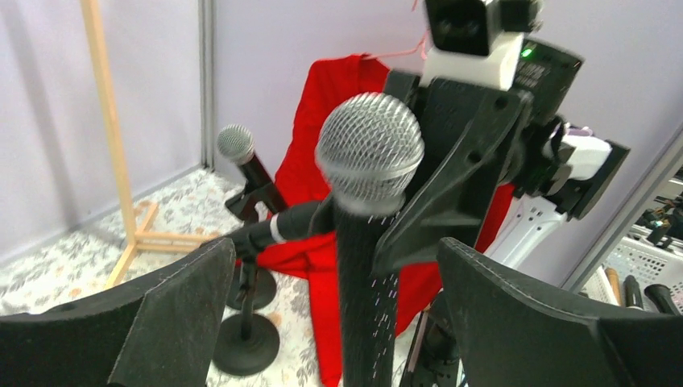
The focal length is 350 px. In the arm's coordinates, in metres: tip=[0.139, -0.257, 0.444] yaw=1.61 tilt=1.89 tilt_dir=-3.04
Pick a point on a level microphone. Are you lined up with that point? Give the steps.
Level microphone: at (282, 230)
Where the gripper would land, going straight down: below the picture
Gap right in the picture ≈ -0.041 m
Gap up in the picture ≈ 0.214 m
Picture right, in the arm's axes = (cos(yaw), sin(yaw)) = (cos(1.61), sin(1.61)) = (-0.039, 0.999)
Picture up, in the arm's axes = (-sin(yaw), cos(yaw)) = (-0.999, -0.039)
Move = gap right × picture right + gap up × picture up = -0.041 × (-0.039, 0.999) + 0.214 × (-0.999, -0.039) = (-0.212, -0.049) m
Target = tip + move = (0.139, -0.257) + (-0.212, -0.049) = (-0.073, -0.306) m
Length of the move = √((-0.212)² + (-0.049)²) = 0.218 m
Lined up (within 0.02 m)? 0.218 ≥ 0.02, so no
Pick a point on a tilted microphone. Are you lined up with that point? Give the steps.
Tilted microphone: at (235, 143)
Where the gripper would land, going straight down: below the picture
Gap right in the picture ≈ -0.125 m
Gap up in the picture ≈ 0.316 m
Picture right, in the arm's axes = (cos(yaw), sin(yaw)) = (cos(1.61), sin(1.61)) = (-0.039, 0.999)
Picture up, in the arm's axes = (-sin(yaw), cos(yaw)) = (-0.999, -0.039)
Move = gap right × picture right + gap up × picture up = -0.125 × (-0.039, 0.999) + 0.316 × (-0.999, -0.039) = (-0.311, -0.137) m
Target = tip + move = (0.139, -0.257) + (-0.311, -0.137) = (-0.172, -0.394) m
Length of the move = √((-0.311)² + (-0.137)²) = 0.340 m
Lined up (within 0.02 m)? 0.340 ≥ 0.02, so no
